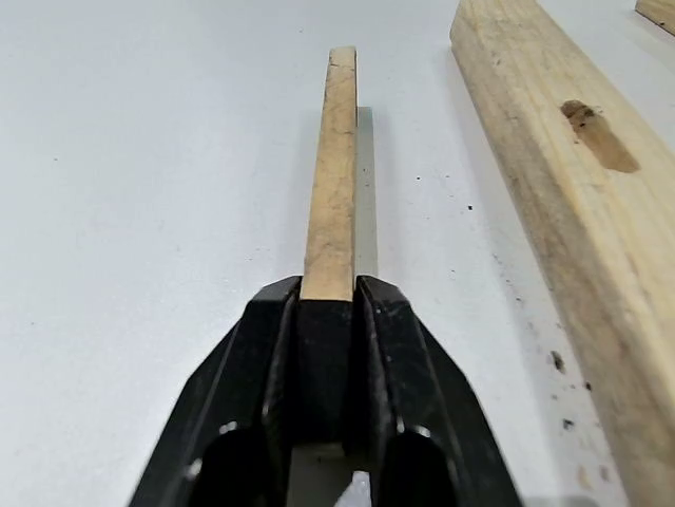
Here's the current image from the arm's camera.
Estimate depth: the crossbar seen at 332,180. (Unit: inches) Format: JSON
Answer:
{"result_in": 3.9}
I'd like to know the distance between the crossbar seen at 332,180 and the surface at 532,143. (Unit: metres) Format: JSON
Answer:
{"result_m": 0.062}
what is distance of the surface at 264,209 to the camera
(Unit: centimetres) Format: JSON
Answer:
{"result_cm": 11.4}
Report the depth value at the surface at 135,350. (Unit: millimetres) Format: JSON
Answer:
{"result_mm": 91}
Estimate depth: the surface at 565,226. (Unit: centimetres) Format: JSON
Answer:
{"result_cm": 8.4}
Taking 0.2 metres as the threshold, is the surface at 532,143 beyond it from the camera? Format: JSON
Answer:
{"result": false}
